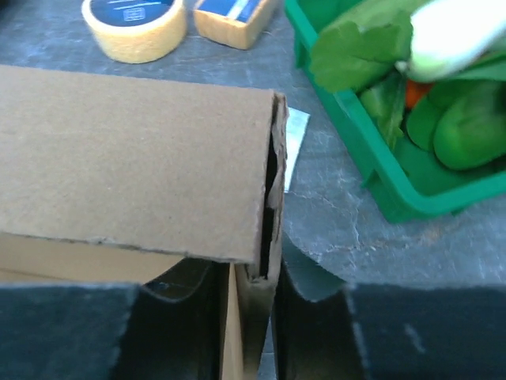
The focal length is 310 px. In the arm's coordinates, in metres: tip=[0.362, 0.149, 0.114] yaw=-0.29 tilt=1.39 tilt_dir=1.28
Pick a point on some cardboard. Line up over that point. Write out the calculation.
Cardboard: pixel (130, 176)
Spot straight below the gripper: (246, 228)
Error right in the picture ~ -0.032 m
Error up in the picture ~ -0.008 m (measured in the arm's xy plane; from this camera angle, the point appears above the landing spot)
Picture right, in the arm's axes = (cos(yaw), sin(yaw)) = (cos(-0.29), sin(-0.29)) = (0.958, -0.286)
Picture up, in the arm's axes = (-sin(yaw), cos(yaw)) = (0.286, 0.958)
Move = error right * picture right + error up * picture up = -0.032 * (0.958, -0.286) + (-0.008) * (0.286, 0.958) = (-0.033, 0.001) m
Goal = tip + move = (0.362, 0.149) + (-0.033, 0.001) = (0.329, 0.150) m
Length of the move = sqrt((-0.033)**2 + 0.001**2) = 0.033 m
Lined up to begin with (within 0.02 m)? 0.033 >= 0.02, so no
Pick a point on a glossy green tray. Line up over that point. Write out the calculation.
Glossy green tray: pixel (409, 186)
Spot straight below the gripper: (246, 228)
Error right in the picture ~ 0.106 m
Error up in the picture ~ 0.042 m
Picture right, in the arm's axes = (cos(yaw), sin(yaw)) = (cos(-0.29), sin(-0.29)) = (0.958, -0.286)
Picture up, in the arm's axes = (-sin(yaw), cos(yaw)) = (0.286, 0.958)
Move = error right * picture right + error up * picture up = 0.106 * (0.958, -0.286) + 0.042 * (0.286, 0.958) = (0.114, 0.010) m
Goal = tip + move = (0.362, 0.149) + (0.114, 0.010) = (0.476, 0.159) m
Length of the move = sqrt(0.114**2 + 0.010**2) = 0.114 m
Lined up to begin with (within 0.02 m)? 0.114 >= 0.02, so no
